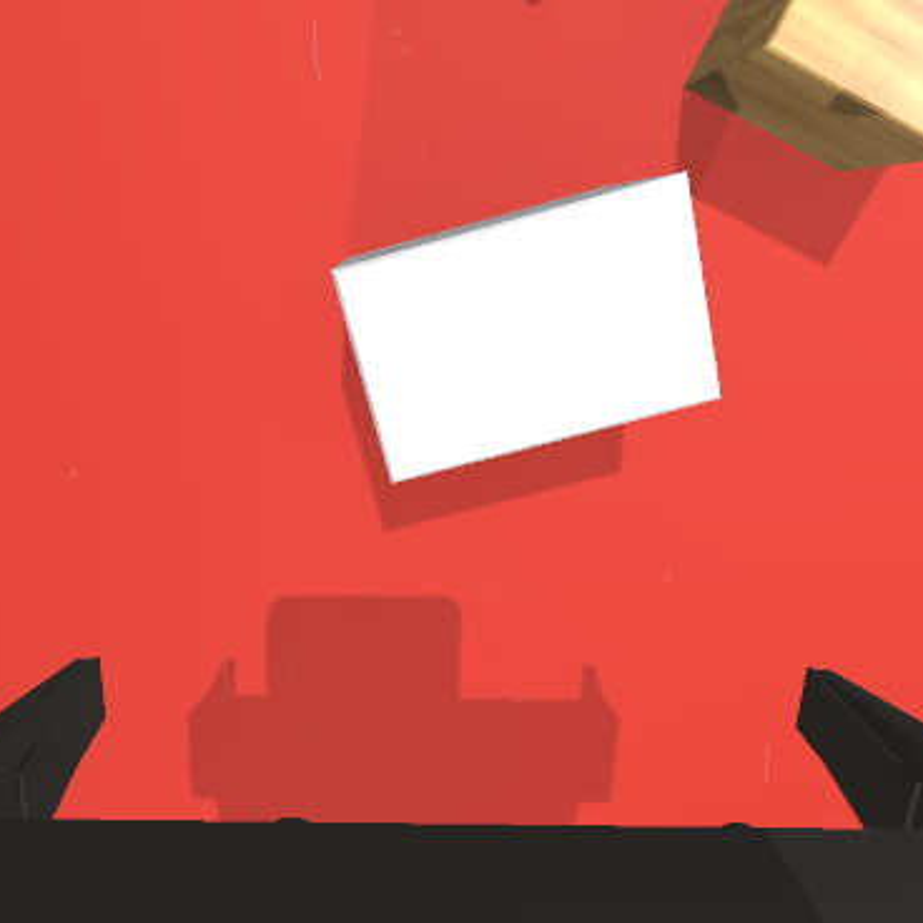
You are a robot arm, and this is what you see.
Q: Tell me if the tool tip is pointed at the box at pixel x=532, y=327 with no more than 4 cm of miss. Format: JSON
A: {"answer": false}
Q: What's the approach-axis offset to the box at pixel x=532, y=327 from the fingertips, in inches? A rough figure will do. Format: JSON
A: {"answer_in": 2}
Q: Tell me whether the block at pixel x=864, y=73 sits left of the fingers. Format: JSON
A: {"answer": false}
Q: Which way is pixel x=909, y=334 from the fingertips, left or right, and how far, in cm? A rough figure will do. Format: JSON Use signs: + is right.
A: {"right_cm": 14}
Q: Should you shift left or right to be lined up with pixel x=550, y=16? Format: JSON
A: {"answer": "right"}
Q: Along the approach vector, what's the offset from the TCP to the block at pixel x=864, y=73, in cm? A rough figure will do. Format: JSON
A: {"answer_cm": 7}
